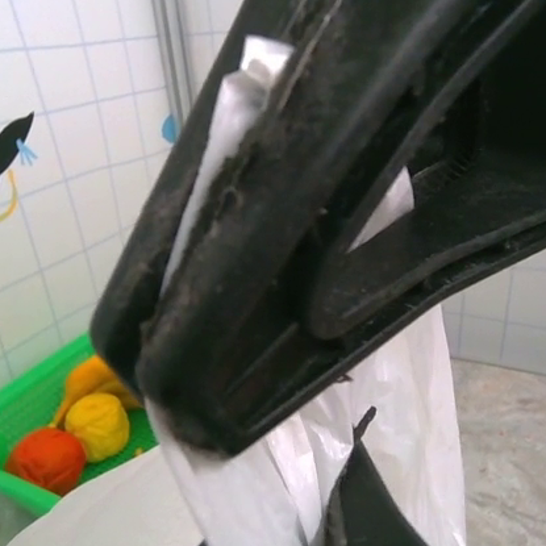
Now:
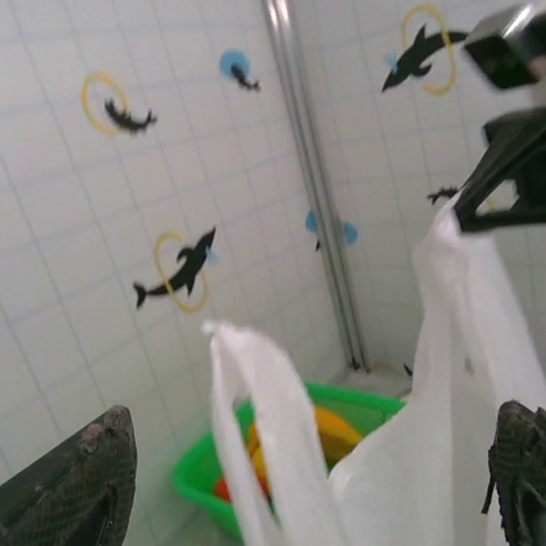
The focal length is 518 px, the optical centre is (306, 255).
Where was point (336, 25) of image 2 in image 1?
out of view
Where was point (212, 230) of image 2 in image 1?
[28, 117]
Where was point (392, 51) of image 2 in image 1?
out of view
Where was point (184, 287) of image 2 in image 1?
out of view
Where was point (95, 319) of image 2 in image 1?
out of view
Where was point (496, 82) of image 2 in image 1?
moved
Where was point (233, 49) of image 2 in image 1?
out of view
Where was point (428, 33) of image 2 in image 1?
out of view
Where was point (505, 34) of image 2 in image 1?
out of view
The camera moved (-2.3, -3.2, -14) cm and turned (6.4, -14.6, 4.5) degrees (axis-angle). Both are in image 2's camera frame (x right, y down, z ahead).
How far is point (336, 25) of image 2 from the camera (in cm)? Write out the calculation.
In image 1: out of view, so can't triangulate
Estimated depth ≈ 87.4 cm
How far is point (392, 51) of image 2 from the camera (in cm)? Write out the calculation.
In image 1: out of view, so can't triangulate
Estimated depth ≈ 83.4 cm
